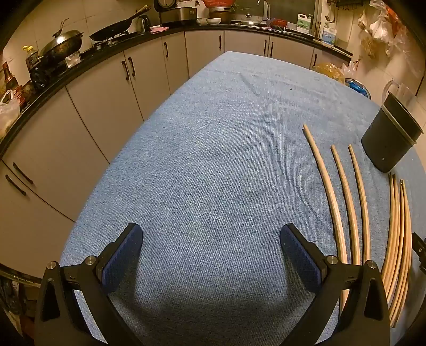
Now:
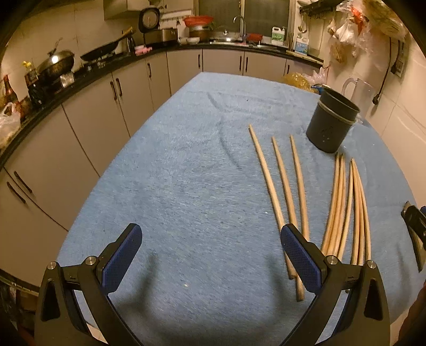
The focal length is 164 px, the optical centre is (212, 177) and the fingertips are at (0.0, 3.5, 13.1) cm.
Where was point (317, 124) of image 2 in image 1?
[380, 137]
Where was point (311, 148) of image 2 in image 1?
[369, 165]
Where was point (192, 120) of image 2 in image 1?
[226, 109]
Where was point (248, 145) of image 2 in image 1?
[307, 158]
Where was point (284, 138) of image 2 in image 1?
[343, 149]
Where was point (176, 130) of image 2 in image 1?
[204, 124]
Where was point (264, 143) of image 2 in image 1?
[325, 156]
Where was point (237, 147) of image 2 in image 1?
[295, 160]
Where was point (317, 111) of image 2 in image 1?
[381, 121]
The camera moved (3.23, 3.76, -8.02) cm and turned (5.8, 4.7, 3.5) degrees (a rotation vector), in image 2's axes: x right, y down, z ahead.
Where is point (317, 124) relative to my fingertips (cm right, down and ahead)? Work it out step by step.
Match in image 1: (380, 137)
Lens distortion: too large to triangulate
Depth by eye ≈ 23.3 cm
Right of the camera ≈ 18.6 cm
Down from the camera ≈ -9.2 cm
Offset = (right, down, depth) - fingertips = (18.6, -9.2, 23.3) - (0.0, 3.5, 13.1) = (18.6, -12.7, 10.2) cm
Between the fingers? no
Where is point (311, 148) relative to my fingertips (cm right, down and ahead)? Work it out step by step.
Match in image 1: (369, 165)
Lens distortion: too large to triangulate
Depth by eye ≈ 24.7 cm
Right of the camera ≈ 17.6 cm
Down from the camera ≈ -5.1 cm
Offset = (right, down, depth) - fingertips = (17.6, -5.1, 24.7) - (0.0, 3.5, 13.1) = (17.6, -8.6, 11.6) cm
Between the fingers? no
